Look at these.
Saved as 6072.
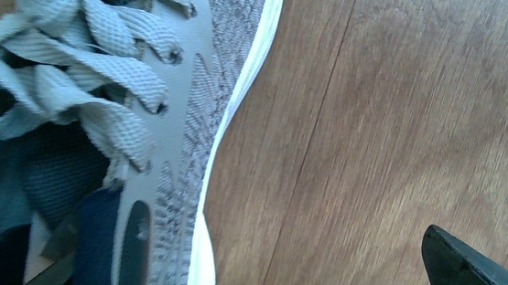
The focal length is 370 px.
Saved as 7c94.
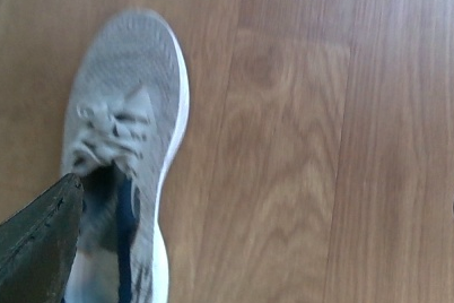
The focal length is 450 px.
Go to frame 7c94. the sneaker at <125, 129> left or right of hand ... left
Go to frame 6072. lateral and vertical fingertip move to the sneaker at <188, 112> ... 2.1 centimetres left and 3.3 centimetres up
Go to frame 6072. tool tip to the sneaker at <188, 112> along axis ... 0.8 centimetres
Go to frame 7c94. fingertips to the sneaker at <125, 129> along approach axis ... 16.8 centimetres
